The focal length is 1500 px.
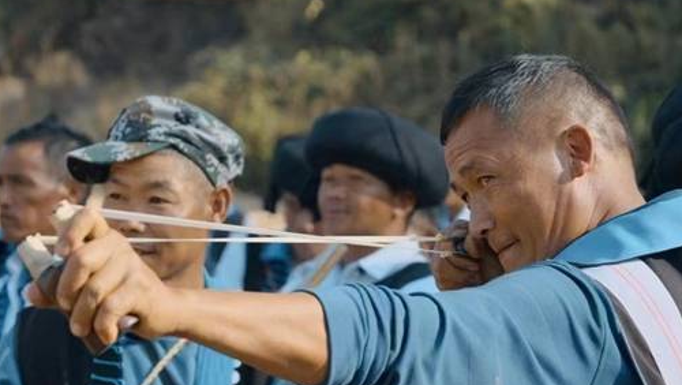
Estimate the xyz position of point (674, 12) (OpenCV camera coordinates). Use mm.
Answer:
(3354, -1803, 15290)

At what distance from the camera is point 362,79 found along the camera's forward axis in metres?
16.7

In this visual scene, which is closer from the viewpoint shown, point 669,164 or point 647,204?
point 647,204

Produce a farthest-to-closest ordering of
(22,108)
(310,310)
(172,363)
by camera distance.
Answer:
1. (22,108)
2. (172,363)
3. (310,310)

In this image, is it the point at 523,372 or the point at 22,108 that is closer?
the point at 523,372

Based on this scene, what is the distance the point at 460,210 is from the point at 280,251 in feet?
2.30

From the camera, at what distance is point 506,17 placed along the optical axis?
16272mm

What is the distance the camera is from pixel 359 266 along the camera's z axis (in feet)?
14.8

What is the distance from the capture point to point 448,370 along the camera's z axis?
2.08 m

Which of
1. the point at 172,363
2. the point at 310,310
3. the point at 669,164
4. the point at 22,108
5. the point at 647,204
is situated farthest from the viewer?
the point at 22,108

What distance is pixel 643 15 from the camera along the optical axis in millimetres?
15555

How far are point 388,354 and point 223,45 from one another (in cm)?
1834

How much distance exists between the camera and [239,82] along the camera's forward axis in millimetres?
17381

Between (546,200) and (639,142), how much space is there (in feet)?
33.9

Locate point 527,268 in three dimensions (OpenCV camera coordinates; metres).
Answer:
(0.28, 0.11, 2.26)

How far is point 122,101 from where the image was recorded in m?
18.8

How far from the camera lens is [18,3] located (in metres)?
21.7

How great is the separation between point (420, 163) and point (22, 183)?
137 cm

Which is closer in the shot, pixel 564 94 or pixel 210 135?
pixel 564 94

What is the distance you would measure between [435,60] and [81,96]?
5.65 m

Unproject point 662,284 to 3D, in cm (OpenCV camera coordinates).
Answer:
(49, 14, 230)

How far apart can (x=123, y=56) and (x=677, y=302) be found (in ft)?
63.8

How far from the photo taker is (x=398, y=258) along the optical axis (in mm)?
4481
